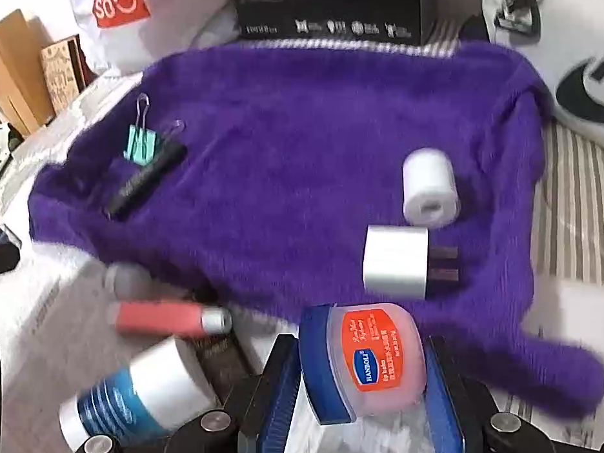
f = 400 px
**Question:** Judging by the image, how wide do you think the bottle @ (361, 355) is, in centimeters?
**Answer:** 3.5 cm

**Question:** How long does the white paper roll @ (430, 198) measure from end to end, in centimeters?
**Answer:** 4.3 cm

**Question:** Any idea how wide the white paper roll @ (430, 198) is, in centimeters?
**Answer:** 2.7 cm

